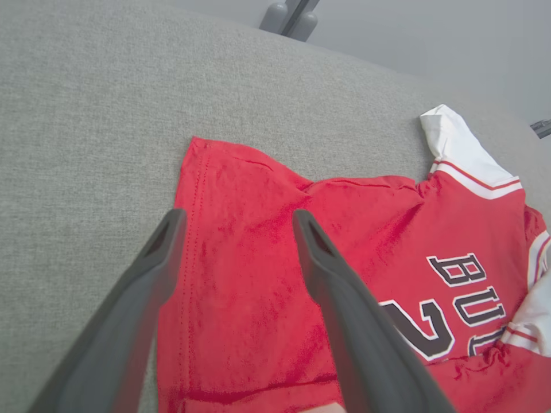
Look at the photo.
**For this image, determine the depth of the point at column 472, row 168. Tell me briefly.**
0.318 m from the camera.

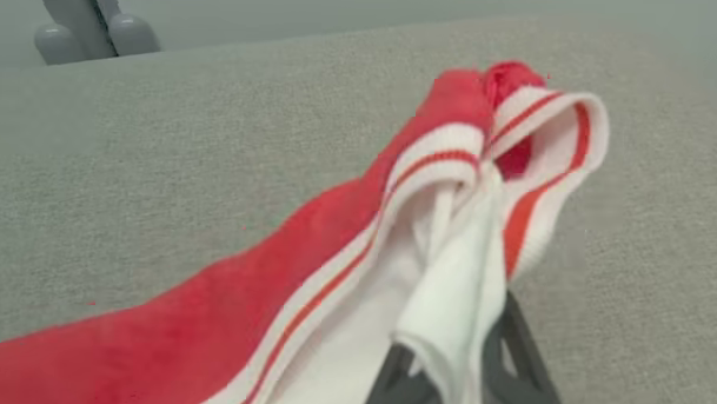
**For this image, determine the depth of the point at column 163, row 141. Tell me briefly.**
0.305 m from the camera.

